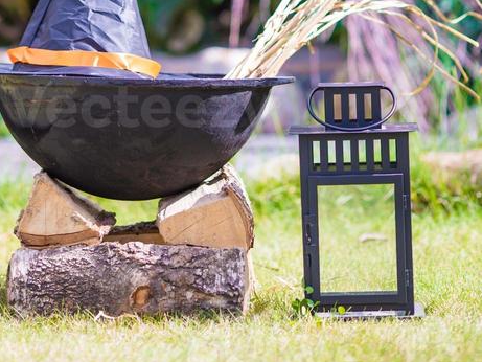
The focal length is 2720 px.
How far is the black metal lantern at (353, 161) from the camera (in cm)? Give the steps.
Endpoints: (351, 84), (354, 316)
Physical size ~ 25.3 cm
Apparent size = sqrt((354 - 351)**2 + (316 - 84)**2) = 232 px
Depth = focal length * physical size / apparent size = 2720 * 25.3 / 232 = 296.6 cm
